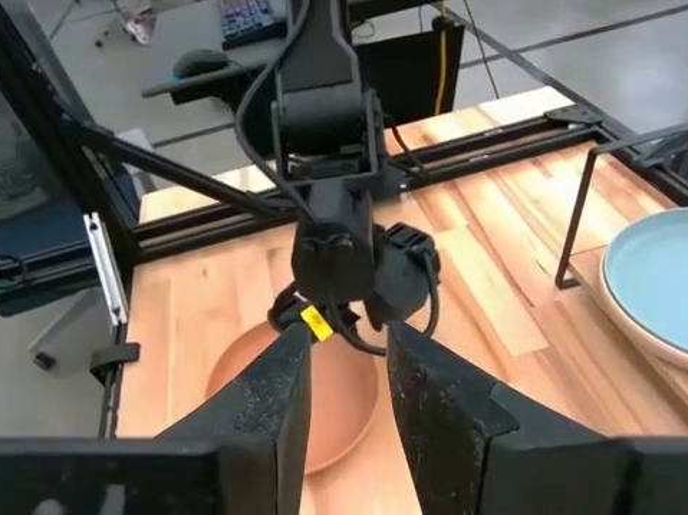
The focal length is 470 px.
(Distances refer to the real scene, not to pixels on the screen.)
**Question:** How far do you reckon the spot at pixel x=342, y=32 is from the spot at pixel x=69, y=25?
**Answer:** 18.9 feet

**Question:** What distance separates the spot at pixel x=342, y=32 from the camera?
**Answer:** 1.2 feet

**Question:** Depth comparison between the spot at pixel x=219, y=38 and the spot at pixel x=73, y=353: which is farther?
**Answer:** the spot at pixel x=73, y=353

**Question:** Compared with the spot at pixel x=671, y=190, is the spot at pixel x=563, y=36 closer to the camera?
**Answer:** no

